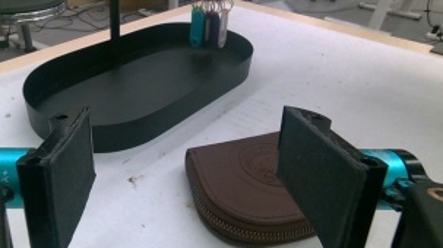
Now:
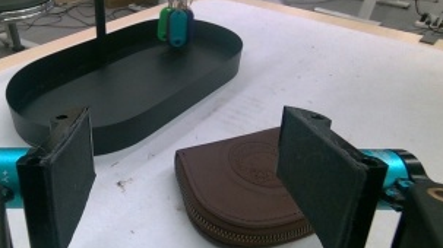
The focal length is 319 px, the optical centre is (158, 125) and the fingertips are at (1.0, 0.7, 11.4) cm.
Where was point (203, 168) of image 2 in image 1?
[214, 167]
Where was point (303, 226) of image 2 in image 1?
[309, 225]
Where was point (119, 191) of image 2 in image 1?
[130, 187]
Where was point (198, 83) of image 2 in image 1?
[208, 86]
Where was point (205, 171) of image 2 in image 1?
[215, 169]
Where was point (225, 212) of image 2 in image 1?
[235, 208]
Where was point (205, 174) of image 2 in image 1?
[215, 172]
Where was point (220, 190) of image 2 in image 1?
[229, 188]
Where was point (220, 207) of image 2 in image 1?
[230, 204]
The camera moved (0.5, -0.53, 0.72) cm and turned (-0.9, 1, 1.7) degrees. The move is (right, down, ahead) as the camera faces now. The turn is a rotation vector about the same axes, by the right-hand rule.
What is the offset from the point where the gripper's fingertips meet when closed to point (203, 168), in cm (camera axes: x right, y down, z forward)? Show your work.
Match in image 1: (214, 167)
Lens distortion: small
Corrected for the turn = (214, 167) rotated by (0.9, -1, -1.7) degrees = (209, 160)
Disparity in y = 160 − 168 = -8 px, too small to triangulate
Estimated depth ≈ 22.3 cm
Right of the camera = (x − centre x) × depth / focal length = (203 − 158) × 22.3 / 319 = 3.1 cm
Down from the camera = (y − centre y) × depth / focal length = (168 − 125) × 22.3 / 319 = 3.0 cm
From the fingertips = (right, down, depth) − fingertips = (3.1, 3.0, 22.3) − (1.0, 0.7, 11.4) = (2.1, 2.3, 10.9) cm
Would closing now pinch that exact spot? no
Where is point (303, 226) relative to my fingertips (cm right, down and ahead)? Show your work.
Match in image 1: (309, 225)
Lens distortion: small
Corrected for the turn = (309, 225) rotated by (0.9, -1, -1.7) degrees = (304, 214)
Disparity in y = 214 − 226 = -12 px
Pixels from centre = 214 − 125 = 89 px
Depth = (focal length × move down − pixels from centre × move ahead) / disparity = (319 × (-0.53) − 89 × 0.72) / (-12) = (-169.07 − 64.08) / (-12) = -233.15 / (-12) = 19.4 cm
Right of the camera = (x − centre x) × depth / focal length = (303 − 158) × 19.4 / 319 = 8.8 cm
Down from the camera = (y − centre y) × depth / focal length = (226 − 125) × 19.4 / 319 = 6.1 cm
From the fingertips = (right, down, depth) − fingertips = (8.8, 6.1, 19.4) − (1.0, 0.7, 11.4) = (7.8, 5.4, 8.0) cm
Would closing now pinch that exact spot? no
